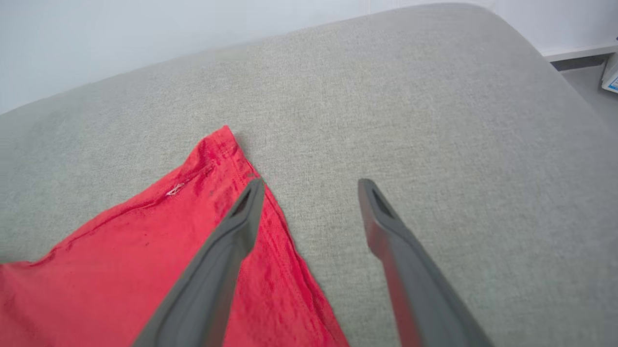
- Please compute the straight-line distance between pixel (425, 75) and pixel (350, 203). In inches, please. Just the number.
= 6.9
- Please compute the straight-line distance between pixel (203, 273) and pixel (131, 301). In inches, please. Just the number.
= 7.0
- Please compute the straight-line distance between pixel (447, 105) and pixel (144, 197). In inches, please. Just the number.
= 12.3
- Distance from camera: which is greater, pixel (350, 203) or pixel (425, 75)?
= pixel (425, 75)
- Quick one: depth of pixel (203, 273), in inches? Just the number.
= 2.6
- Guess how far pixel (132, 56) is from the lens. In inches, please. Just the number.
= 22.3
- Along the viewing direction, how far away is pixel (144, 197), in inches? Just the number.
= 9.0
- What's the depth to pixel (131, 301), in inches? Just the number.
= 7.2
